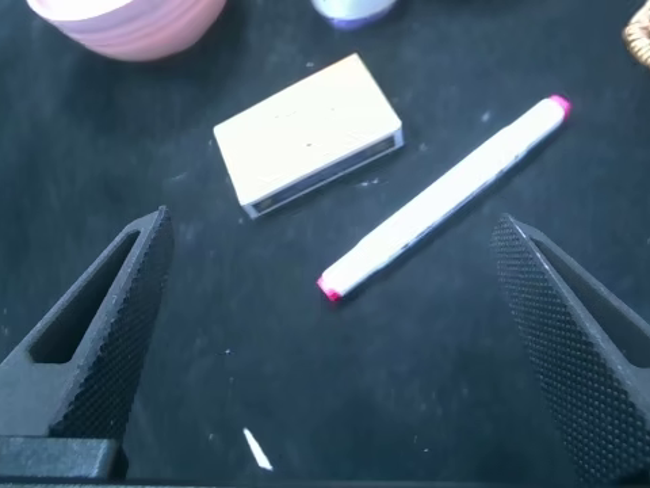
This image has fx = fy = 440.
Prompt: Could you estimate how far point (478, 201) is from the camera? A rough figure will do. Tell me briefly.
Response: I'd say 22 cm.

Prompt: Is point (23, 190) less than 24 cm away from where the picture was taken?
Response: No.

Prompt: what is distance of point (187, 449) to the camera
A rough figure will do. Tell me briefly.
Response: Its depth is about 21 cm.

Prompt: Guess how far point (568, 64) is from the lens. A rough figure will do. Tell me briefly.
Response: I'd estimate 24 cm.

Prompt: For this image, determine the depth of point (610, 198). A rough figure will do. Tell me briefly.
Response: 21 cm, roughly.

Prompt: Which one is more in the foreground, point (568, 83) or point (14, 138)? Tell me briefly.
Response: That's point (568, 83).

